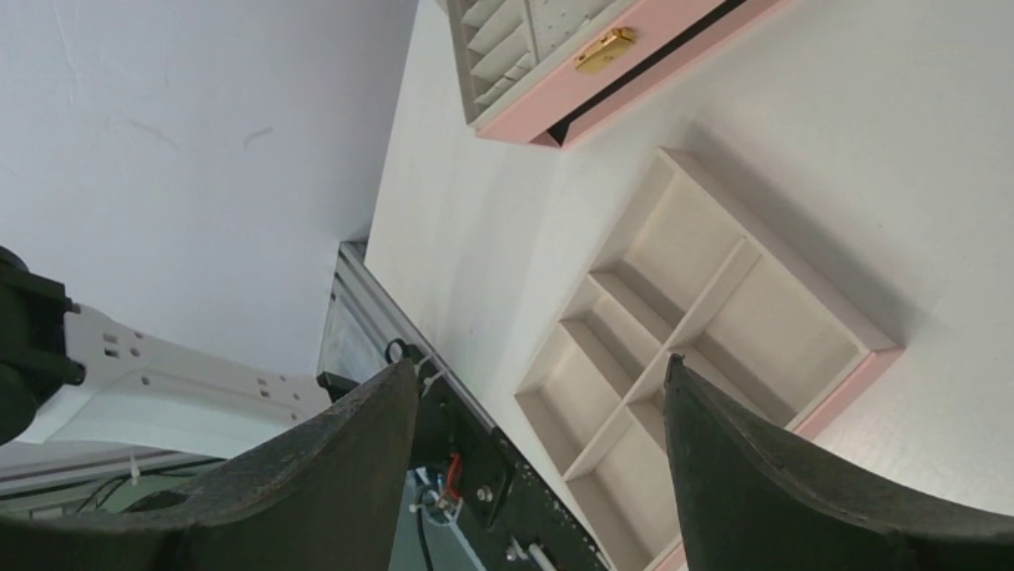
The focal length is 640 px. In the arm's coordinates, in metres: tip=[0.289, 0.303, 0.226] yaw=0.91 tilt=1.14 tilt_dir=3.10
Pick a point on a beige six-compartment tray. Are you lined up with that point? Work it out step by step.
Beige six-compartment tray: pixel (698, 289)
Spot straight below the gripper: (918, 323)
Error right in the image ≈ -0.118 m
Error up in the image ≈ 0.012 m
Image right, in the arm's axes = (cos(yaw), sin(yaw)) = (cos(0.91), sin(0.91)) = (0.614, 0.790)
Image up, in the arm's axes = (-sin(yaw), cos(yaw)) = (-0.790, 0.614)
Move = error right * image right + error up * image up = -0.118 * (0.614, 0.790) + 0.012 * (-0.790, 0.614) = (-0.082, -0.086) m
Target = tip + move = (0.289, 0.303) + (-0.082, -0.086) = (0.207, 0.217) m
Length of the move = sqrt((-0.082)^2 + (-0.086)^2) = 0.119 m
Lined up (within 0.02 m)? 0.119 >= 0.02, so no
